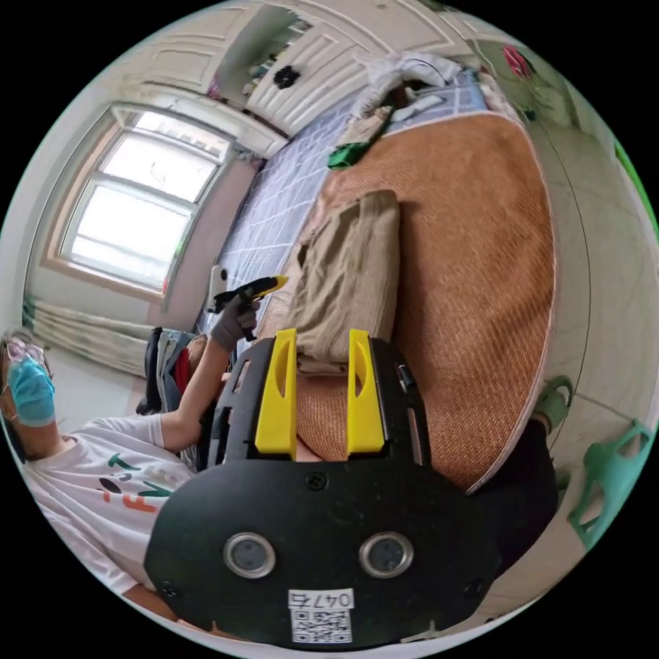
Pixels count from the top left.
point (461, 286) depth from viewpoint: 219 mm.
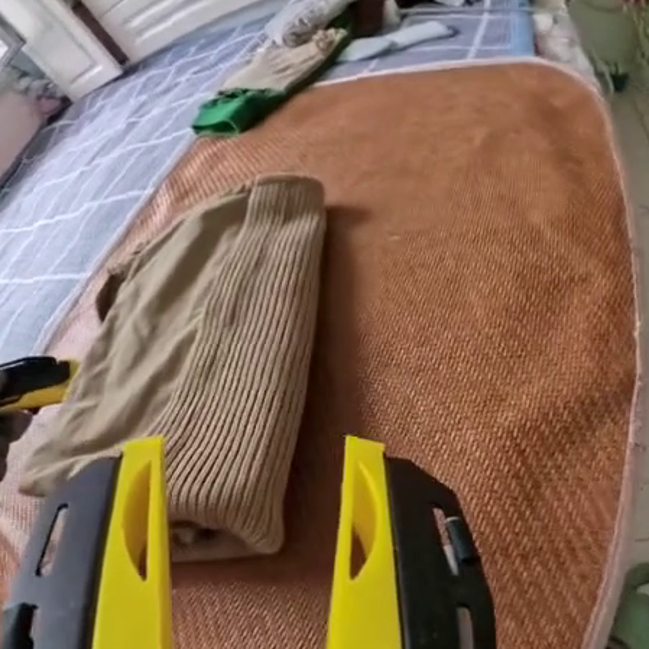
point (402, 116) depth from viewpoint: 488 mm.
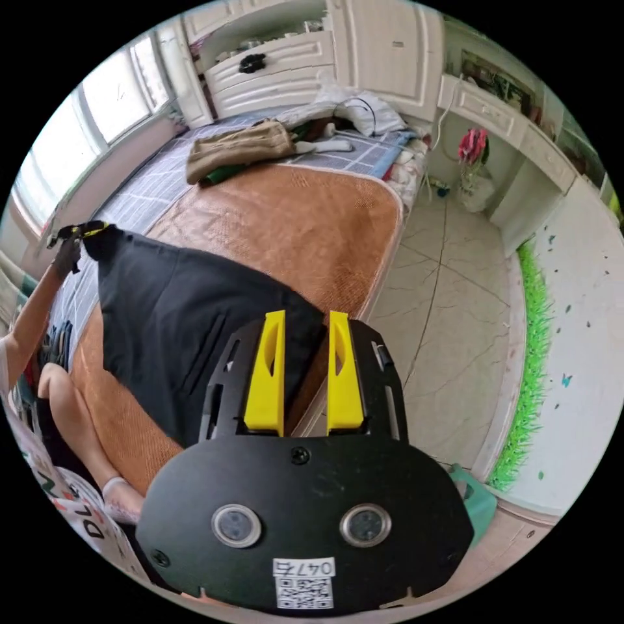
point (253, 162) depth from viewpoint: 398 mm.
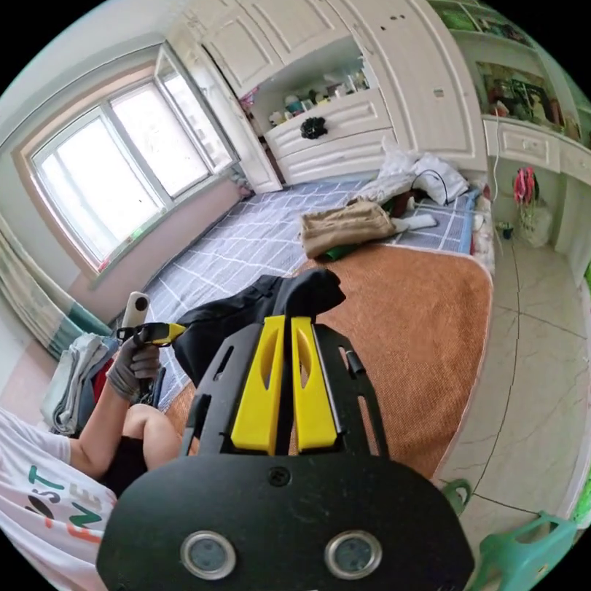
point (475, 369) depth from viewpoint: 291 mm.
